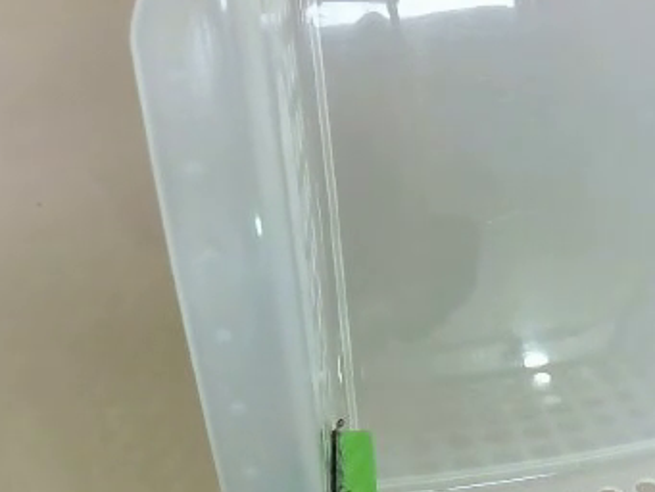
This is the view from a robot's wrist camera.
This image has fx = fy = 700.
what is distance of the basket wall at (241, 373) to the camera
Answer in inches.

About 3.4 in.

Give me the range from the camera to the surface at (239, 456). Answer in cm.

About 8.9 cm.

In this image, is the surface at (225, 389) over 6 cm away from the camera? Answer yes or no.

Yes.

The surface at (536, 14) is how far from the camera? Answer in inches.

About 6.8 in.

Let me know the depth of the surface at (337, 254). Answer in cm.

About 19.6 cm.

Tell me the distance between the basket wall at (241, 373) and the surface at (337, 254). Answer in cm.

About 11.1 cm.

